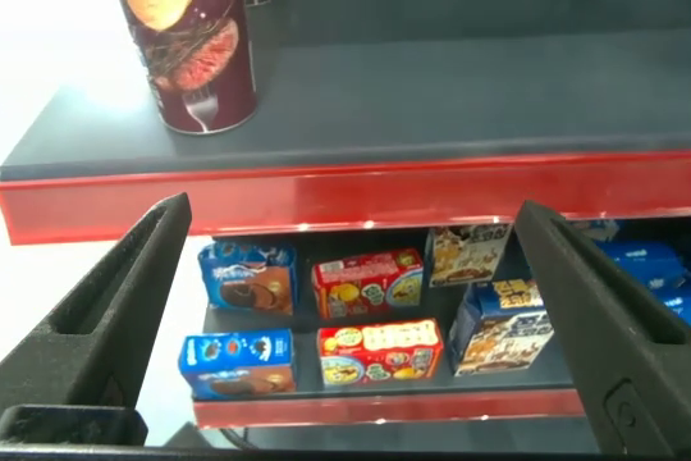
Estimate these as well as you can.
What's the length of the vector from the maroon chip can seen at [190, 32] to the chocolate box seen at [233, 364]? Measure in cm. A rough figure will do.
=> Around 38 centimetres.
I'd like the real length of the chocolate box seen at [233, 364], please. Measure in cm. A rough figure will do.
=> Around 13 centimetres.
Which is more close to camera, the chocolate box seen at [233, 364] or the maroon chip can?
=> The maroon chip can.
